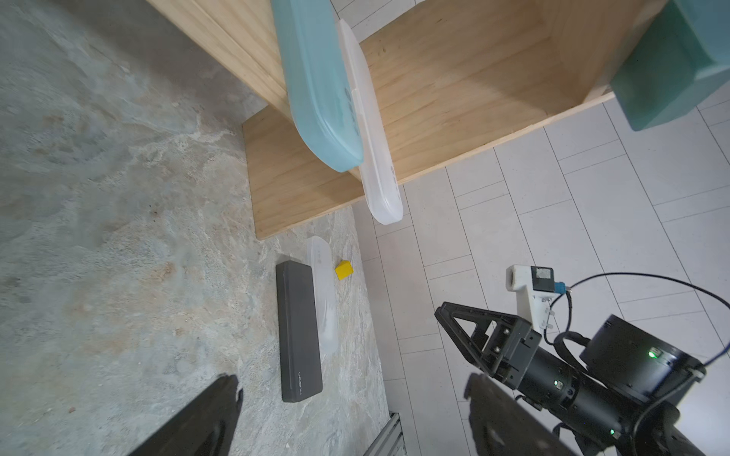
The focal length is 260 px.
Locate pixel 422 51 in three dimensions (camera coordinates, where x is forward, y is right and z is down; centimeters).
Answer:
(30.8, 8.2, -21.3)

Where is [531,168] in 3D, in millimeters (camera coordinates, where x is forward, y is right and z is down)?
(647, 448, -169)

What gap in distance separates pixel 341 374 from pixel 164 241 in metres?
0.372

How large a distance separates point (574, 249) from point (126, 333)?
31.67 inches

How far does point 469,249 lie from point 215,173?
24.18 inches

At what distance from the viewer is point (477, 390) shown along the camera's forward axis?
8.5 centimetres

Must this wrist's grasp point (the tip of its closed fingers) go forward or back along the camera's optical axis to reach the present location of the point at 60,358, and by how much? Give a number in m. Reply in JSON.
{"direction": "forward", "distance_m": 0.091}

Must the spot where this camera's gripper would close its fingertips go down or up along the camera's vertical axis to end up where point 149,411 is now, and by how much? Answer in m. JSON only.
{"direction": "down", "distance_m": 0.090}

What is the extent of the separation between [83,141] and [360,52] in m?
0.303

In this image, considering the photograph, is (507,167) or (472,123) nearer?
(472,123)

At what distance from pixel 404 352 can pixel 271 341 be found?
19.16 inches

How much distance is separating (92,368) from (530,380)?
412 mm

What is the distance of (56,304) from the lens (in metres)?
0.192

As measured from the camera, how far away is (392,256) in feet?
2.567

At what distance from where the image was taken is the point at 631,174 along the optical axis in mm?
566

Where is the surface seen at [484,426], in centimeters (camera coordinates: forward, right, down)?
(8.0, 4.1, 5.5)

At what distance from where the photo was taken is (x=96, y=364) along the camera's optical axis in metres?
0.202

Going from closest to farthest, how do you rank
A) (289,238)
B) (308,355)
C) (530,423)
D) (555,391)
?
(530,423) < (555,391) < (308,355) < (289,238)

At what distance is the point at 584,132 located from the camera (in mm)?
608

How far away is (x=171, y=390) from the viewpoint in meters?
0.242

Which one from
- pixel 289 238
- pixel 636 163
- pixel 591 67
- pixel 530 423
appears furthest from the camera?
pixel 636 163

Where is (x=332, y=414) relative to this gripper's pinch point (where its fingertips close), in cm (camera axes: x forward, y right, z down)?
(34.7, -3.8, 23.2)

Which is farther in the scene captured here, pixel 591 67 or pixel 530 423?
pixel 591 67

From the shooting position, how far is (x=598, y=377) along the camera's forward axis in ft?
0.881

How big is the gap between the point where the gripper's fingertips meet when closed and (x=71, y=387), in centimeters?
23.4

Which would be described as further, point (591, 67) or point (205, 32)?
point (591, 67)

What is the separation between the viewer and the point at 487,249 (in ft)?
2.202
